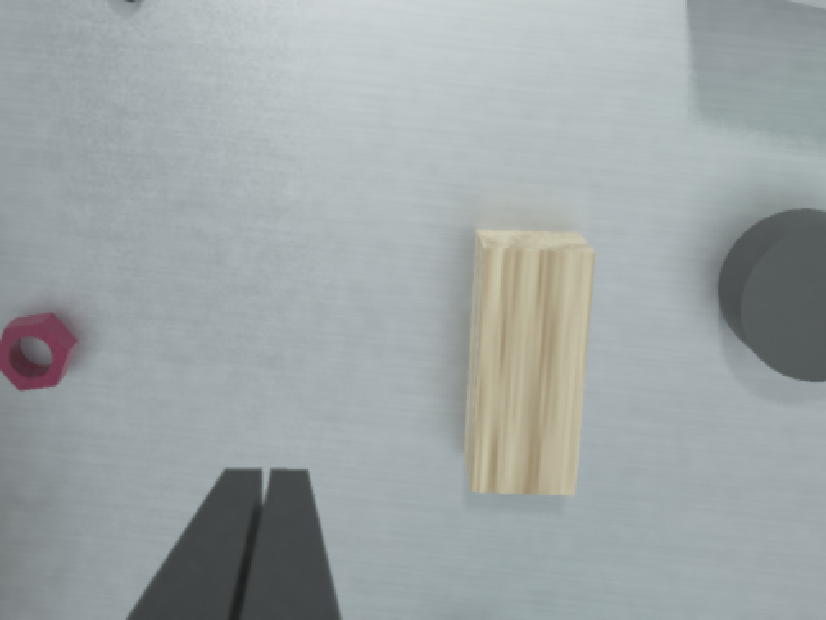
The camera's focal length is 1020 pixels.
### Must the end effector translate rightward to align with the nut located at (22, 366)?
no

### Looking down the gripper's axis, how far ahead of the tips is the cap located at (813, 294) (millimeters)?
It's 104 mm.

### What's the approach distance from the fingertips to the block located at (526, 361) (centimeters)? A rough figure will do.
Roughly 10 cm.

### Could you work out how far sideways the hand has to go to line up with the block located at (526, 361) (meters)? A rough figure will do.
I'd say 0.05 m right.

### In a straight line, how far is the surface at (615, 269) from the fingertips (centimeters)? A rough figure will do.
I estimate 14 cm.

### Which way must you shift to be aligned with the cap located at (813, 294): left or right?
It's right for the cap located at (813, 294).

